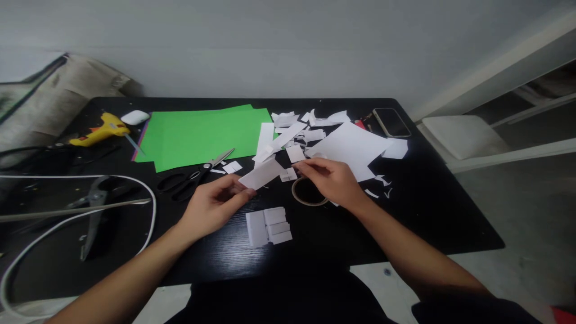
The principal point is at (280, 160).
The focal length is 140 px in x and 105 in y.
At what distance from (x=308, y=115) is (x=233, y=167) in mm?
298

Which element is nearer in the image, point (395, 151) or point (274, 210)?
point (274, 210)

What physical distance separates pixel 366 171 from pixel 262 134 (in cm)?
30.3

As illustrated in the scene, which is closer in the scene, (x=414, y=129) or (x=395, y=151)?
(x=395, y=151)

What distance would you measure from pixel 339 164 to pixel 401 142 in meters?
0.280

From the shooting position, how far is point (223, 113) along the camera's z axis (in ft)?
1.465

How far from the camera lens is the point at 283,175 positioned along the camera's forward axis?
1.103 ft

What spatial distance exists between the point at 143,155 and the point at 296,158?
367 millimetres

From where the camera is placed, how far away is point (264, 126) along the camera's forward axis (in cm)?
40.8

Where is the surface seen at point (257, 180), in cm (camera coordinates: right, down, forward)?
(-3.8, 4.3, 23.2)

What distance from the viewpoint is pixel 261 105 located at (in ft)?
2.358

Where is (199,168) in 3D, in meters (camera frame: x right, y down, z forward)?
(-0.188, 0.024, 0.329)

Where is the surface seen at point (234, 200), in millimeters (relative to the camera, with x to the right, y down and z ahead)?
(-65, 73, 198)

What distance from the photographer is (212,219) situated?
188 mm

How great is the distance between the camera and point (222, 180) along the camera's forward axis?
0.214 m

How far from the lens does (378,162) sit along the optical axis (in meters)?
0.396

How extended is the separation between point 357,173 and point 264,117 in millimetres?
339

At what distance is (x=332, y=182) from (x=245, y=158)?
222 millimetres

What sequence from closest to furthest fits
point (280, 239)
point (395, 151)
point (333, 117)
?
point (280, 239), point (395, 151), point (333, 117)

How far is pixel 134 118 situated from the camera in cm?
37.9

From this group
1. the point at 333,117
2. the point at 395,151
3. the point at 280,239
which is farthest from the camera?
the point at 333,117

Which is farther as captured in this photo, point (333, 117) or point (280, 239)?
point (333, 117)

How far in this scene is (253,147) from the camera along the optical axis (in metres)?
0.375
